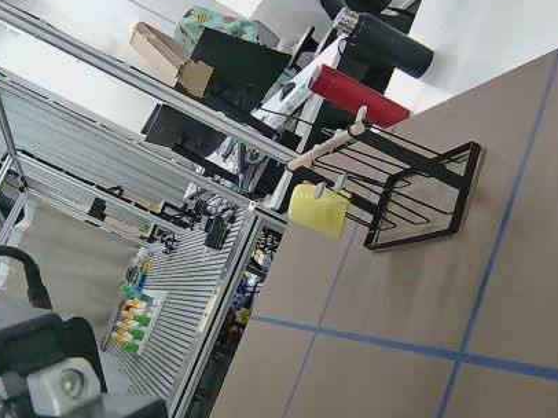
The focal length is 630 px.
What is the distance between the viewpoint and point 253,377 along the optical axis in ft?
4.193

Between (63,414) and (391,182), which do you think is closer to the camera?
(63,414)

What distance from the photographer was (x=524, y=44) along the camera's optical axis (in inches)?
43.74

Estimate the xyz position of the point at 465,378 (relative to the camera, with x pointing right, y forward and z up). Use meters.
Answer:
(0.196, 0.687, -0.180)

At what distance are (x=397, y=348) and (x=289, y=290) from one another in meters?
0.495

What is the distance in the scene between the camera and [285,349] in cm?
118.7

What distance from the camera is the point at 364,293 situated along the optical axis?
989mm

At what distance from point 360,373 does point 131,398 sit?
0.685m

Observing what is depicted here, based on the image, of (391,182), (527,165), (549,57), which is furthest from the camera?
(391,182)

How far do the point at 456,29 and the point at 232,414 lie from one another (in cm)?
94.2

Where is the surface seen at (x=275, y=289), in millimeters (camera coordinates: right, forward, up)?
(-8, 1398, -177)

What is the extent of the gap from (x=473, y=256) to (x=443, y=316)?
0.080 meters

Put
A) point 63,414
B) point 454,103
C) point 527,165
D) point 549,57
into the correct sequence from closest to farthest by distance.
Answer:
point 63,414
point 527,165
point 549,57
point 454,103

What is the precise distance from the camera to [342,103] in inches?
54.84

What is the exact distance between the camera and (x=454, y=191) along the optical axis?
87.7cm

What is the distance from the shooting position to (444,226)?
859 millimetres

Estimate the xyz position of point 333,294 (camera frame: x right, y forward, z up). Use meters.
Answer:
(0.092, 1.096, -0.147)

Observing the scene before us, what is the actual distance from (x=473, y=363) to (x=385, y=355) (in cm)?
18.1

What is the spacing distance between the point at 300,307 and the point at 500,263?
1.798 feet

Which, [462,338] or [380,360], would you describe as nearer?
[462,338]

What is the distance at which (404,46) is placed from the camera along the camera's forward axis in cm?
143.0

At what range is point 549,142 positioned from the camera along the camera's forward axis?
2.430ft

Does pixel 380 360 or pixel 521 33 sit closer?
pixel 380 360
